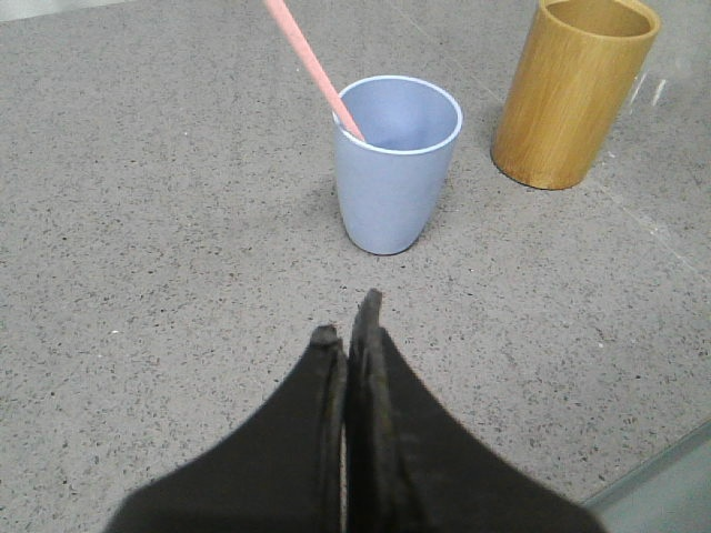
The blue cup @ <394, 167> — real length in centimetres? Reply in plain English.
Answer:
Looks like 11.9 cm.
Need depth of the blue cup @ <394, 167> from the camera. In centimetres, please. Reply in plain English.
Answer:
About 30.9 cm.
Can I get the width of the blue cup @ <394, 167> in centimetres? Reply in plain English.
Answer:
I'd put it at 6.9 cm.
